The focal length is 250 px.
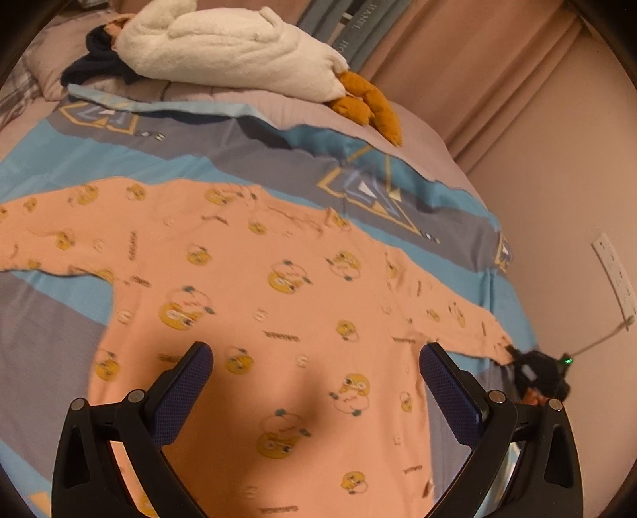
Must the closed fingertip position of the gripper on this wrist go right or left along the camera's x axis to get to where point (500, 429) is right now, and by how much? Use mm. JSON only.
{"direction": "right", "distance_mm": 54}

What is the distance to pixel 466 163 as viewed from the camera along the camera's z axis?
1.20m

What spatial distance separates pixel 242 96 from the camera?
36.5 cm

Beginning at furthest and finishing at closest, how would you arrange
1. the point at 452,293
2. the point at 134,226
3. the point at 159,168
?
the point at 452,293
the point at 159,168
the point at 134,226

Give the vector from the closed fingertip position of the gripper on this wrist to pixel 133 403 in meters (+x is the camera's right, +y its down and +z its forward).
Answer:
(-0.061, 0.009, -0.075)

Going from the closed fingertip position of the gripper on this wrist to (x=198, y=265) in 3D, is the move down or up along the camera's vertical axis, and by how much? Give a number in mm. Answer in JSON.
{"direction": "up", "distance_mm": 42}

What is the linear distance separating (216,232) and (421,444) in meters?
0.33

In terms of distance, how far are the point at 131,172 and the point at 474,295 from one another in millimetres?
641

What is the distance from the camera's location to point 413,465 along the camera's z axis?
19.2 centimetres

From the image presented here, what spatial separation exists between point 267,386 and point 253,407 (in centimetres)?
2.4

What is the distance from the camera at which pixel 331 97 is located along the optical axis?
1.626 ft

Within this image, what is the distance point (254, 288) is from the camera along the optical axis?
23.3 centimetres

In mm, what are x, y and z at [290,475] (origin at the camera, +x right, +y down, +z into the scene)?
(-22, 167, 151)

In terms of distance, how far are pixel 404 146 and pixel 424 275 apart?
19.18 inches

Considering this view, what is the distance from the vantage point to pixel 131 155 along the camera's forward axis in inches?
9.89

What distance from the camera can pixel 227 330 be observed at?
200 mm

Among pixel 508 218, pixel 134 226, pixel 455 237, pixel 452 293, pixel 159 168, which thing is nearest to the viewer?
pixel 134 226

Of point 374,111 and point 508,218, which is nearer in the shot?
point 374,111

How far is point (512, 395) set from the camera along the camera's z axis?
332 mm

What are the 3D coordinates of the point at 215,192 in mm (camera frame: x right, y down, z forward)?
(-128, -101, 278)

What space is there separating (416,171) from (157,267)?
1.628 ft

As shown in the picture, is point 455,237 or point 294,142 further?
point 455,237

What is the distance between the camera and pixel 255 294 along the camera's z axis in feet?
0.75

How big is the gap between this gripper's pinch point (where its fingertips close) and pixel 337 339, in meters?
0.12

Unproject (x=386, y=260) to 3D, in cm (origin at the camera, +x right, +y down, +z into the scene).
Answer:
(10.1, -1.9, 35.0)

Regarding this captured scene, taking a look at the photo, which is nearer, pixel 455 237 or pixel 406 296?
pixel 406 296

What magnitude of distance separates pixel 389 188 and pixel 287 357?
0.43 metres
